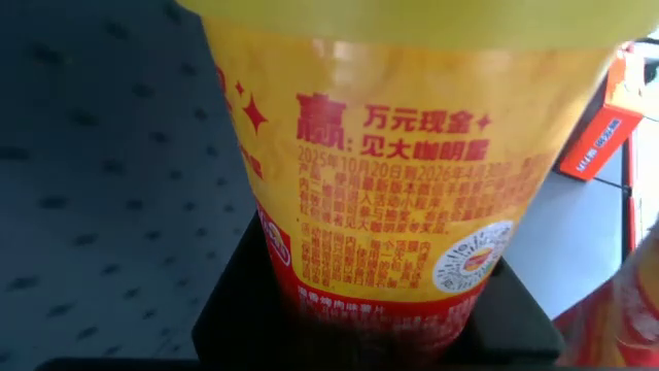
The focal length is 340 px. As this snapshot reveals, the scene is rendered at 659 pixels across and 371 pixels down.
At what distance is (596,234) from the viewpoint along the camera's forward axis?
36.2 cm

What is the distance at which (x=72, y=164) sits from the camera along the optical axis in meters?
0.13

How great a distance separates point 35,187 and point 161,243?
0.220 feet

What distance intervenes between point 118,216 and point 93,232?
0.01m

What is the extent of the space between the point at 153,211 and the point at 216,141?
0.05 metres

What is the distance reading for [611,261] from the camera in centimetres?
33.6

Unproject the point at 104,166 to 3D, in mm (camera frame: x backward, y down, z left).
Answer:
(-139, -10, 94)

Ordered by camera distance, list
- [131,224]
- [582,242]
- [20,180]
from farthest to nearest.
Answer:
1. [582,242]
2. [131,224]
3. [20,180]

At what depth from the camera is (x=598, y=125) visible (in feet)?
1.22

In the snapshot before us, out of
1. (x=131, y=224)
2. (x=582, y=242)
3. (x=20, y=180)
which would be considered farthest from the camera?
(x=582, y=242)

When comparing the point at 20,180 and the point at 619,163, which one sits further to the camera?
the point at 619,163

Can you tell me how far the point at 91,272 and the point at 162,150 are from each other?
0.207 ft

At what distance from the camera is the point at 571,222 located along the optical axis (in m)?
0.37

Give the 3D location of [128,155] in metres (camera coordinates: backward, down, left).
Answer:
(-0.146, -0.015, 0.088)

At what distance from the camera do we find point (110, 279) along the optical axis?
160 mm

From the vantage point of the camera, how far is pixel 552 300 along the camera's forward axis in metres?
0.30

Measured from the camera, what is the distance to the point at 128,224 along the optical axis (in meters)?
0.16

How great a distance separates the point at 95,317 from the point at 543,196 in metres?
0.44

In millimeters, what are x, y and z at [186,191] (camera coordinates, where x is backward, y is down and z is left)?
(-182, 1, 77)

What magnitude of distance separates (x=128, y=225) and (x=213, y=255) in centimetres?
6.9

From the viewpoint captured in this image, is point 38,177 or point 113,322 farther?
point 113,322

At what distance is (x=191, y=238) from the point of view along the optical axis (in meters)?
0.20
